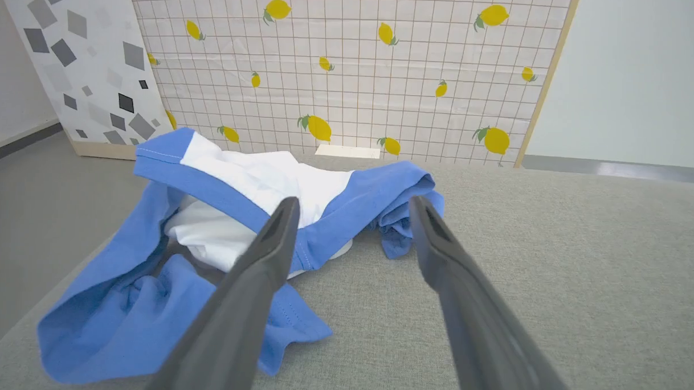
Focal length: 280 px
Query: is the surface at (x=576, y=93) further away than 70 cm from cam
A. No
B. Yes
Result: B. Yes
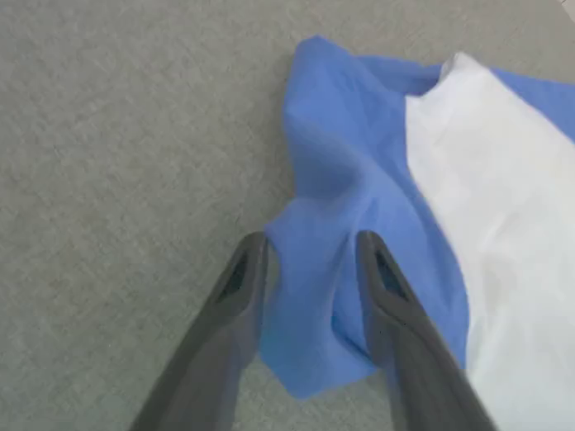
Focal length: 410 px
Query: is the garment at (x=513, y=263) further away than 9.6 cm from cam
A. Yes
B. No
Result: A. Yes
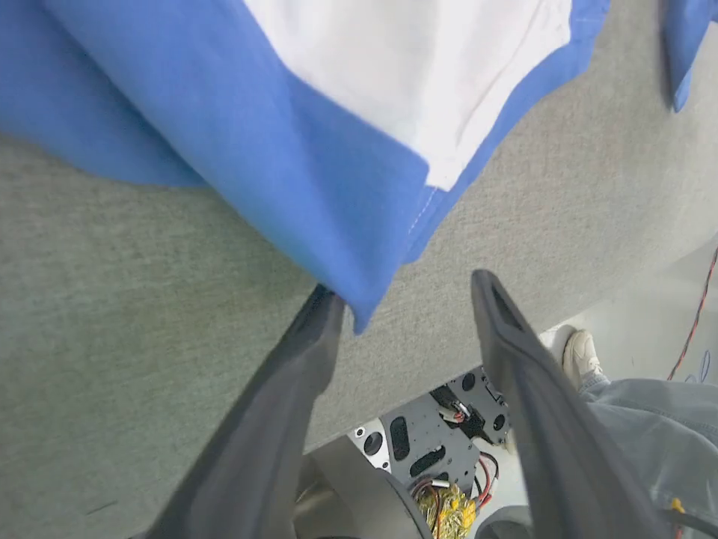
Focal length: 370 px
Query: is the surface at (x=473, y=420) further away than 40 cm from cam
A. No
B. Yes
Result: B. Yes
